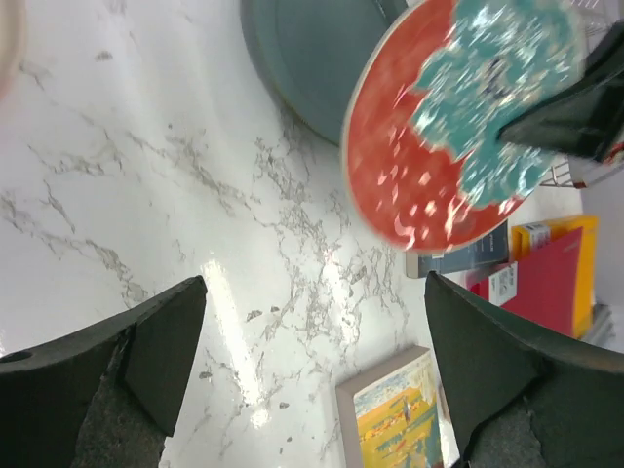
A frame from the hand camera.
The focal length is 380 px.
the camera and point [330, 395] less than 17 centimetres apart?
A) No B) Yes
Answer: A)
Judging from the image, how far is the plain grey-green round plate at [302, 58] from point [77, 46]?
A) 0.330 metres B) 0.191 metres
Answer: B)
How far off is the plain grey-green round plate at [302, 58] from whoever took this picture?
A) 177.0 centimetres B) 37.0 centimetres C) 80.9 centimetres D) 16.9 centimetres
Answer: B)
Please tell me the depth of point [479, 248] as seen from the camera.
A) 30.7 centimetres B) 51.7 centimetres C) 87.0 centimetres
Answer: B)
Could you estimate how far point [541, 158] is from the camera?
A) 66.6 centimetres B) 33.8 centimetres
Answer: B)
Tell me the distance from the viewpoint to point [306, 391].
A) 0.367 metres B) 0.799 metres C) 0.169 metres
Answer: A)
